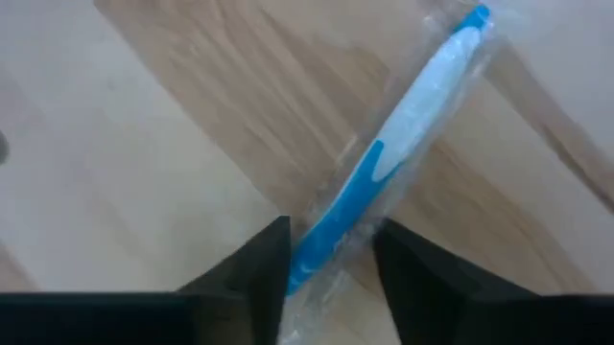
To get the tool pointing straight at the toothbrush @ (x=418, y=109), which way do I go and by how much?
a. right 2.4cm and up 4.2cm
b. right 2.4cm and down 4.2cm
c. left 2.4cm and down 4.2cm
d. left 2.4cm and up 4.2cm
a
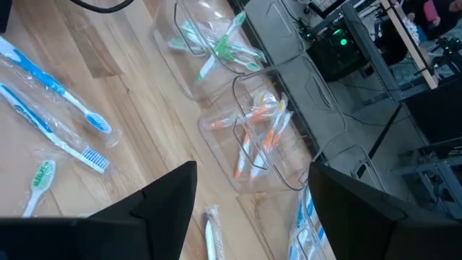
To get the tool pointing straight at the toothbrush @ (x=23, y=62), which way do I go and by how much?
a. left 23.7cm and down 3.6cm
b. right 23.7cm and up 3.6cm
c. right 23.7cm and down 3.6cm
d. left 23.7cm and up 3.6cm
d
